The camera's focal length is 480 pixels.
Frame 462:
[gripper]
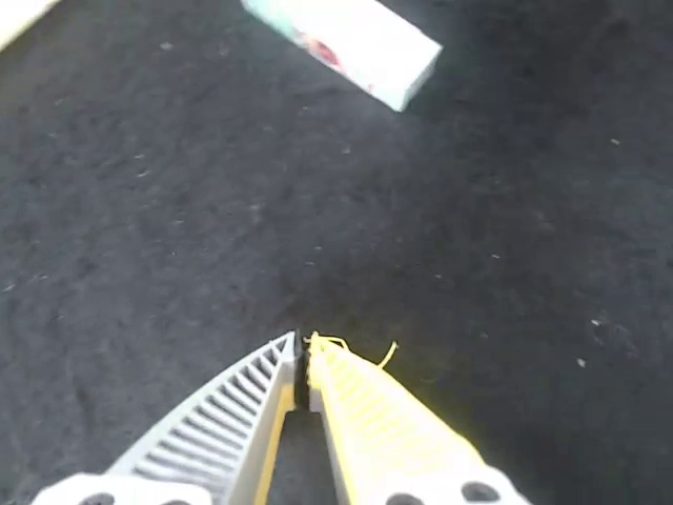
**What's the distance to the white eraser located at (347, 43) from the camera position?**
Looking through the camera, the white eraser located at (347, 43) is about 13.6 cm away.

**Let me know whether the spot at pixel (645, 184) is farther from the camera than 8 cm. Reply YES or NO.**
YES

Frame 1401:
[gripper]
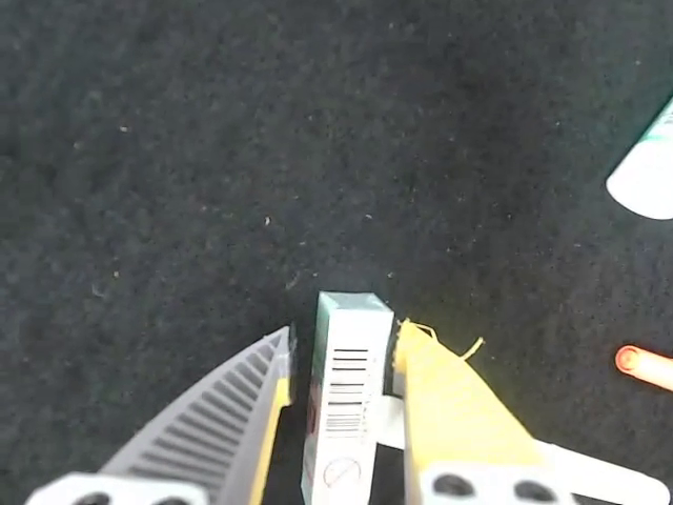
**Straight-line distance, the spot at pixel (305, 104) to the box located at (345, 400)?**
The Euclidean distance from the spot at pixel (305, 104) to the box located at (345, 400) measures 7.4 cm.

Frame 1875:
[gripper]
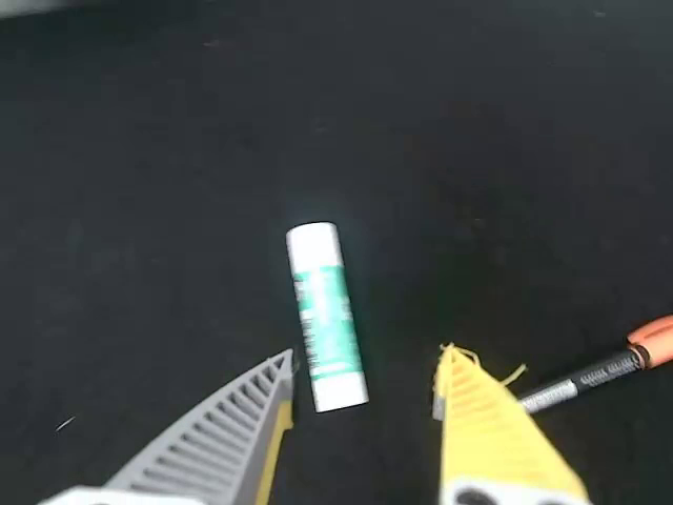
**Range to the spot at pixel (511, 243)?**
The spot at pixel (511, 243) appears at a camera distance of 23.4 cm.

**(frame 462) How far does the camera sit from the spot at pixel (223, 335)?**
The spot at pixel (223, 335) lies at roughly 13.6 cm from the camera.

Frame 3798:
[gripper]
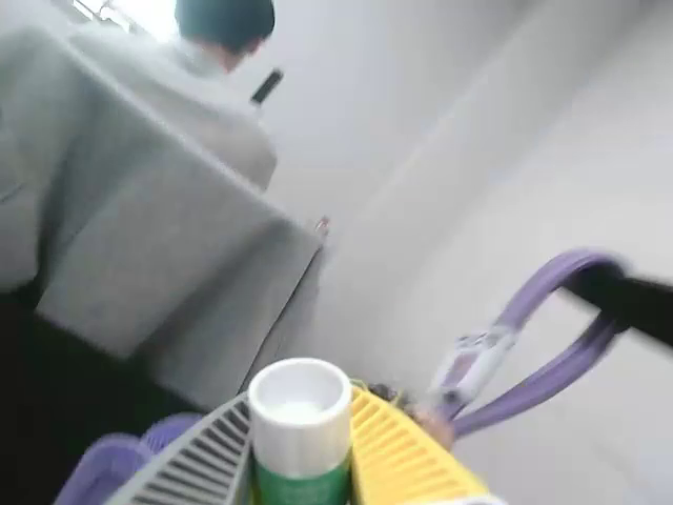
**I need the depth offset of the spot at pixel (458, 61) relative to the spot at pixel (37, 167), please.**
Relative to the spot at pixel (37, 167), the spot at pixel (458, 61) is further back by 138.6 cm.

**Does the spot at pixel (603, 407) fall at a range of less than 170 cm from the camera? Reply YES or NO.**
YES

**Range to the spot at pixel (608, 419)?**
The camera sees the spot at pixel (608, 419) at a depth of 86.2 cm.

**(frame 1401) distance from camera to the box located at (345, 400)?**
The range from the camera to the box located at (345, 400) is 11.6 cm.

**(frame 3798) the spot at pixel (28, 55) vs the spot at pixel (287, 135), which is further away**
Of the spot at pixel (28, 55) and the spot at pixel (287, 135), the one with the larger depth is the spot at pixel (287, 135).

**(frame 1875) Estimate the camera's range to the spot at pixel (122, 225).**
The camera sees the spot at pixel (122, 225) at a depth of 22.2 cm.

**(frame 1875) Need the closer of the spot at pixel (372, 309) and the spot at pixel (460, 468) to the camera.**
Between the spot at pixel (372, 309) and the spot at pixel (460, 468), the one that comes first in depth is the spot at pixel (460, 468).

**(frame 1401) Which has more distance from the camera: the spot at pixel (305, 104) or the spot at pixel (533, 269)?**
Of the spot at pixel (533, 269) and the spot at pixel (305, 104), the one sitting further away is the spot at pixel (533, 269).

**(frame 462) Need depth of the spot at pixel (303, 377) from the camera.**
From where the picture was taken, the spot at pixel (303, 377) is about 13.2 cm away.

